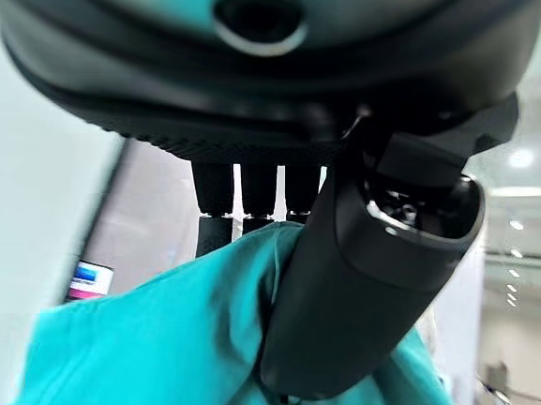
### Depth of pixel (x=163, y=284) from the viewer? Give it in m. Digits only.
0.096

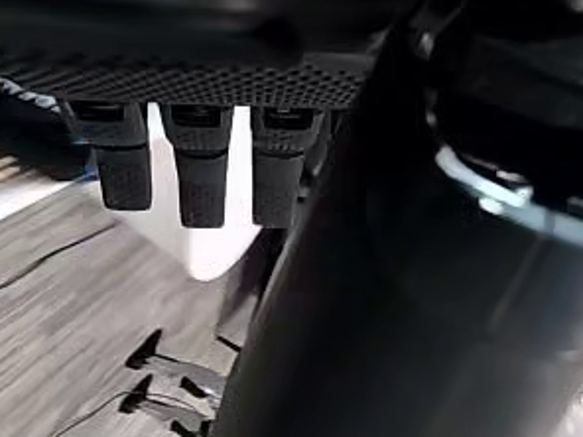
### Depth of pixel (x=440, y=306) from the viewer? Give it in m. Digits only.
0.061

